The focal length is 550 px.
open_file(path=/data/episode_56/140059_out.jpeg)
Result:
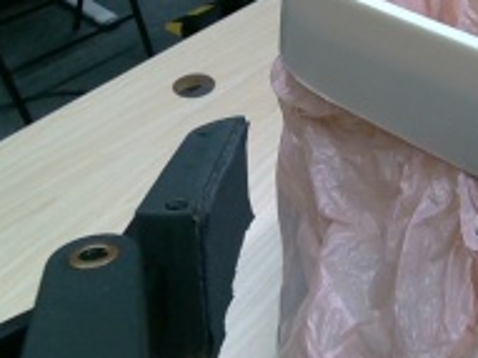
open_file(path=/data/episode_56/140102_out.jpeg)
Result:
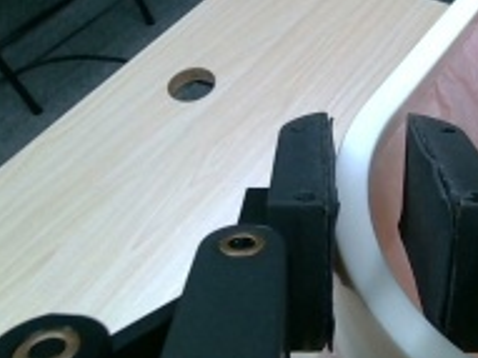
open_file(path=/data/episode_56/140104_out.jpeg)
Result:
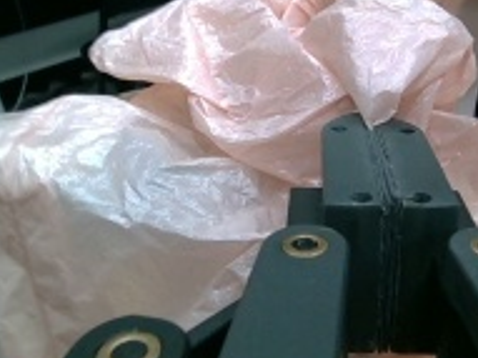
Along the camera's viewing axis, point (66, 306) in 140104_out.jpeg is 4.8 inches out.
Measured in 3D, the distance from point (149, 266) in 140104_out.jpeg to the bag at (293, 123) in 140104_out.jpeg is 1.8 inches.
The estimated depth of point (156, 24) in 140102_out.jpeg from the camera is 65.7 inches.
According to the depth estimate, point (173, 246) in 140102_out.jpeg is 18.0 inches from the camera.
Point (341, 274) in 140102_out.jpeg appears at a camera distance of 3.3 inches.
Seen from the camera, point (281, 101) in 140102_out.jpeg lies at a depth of 20.9 inches.
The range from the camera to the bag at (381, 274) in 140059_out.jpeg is 5.9 inches.
